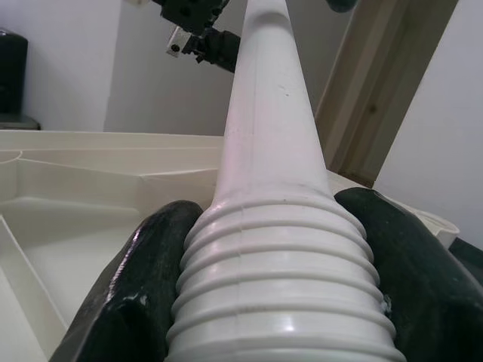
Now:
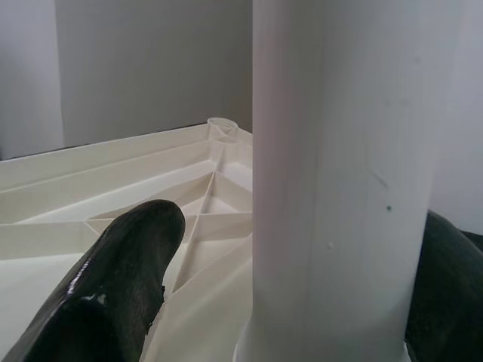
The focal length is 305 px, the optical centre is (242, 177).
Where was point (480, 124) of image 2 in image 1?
out of view
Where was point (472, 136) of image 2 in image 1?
out of view
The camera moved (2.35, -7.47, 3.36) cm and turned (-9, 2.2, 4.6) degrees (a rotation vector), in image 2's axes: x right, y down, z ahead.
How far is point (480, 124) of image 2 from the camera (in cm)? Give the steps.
In image 1: out of view, so can't triangulate
Depth: about 38.9 cm
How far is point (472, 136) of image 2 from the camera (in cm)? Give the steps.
In image 1: out of view, so can't triangulate
Depth: about 39.6 cm
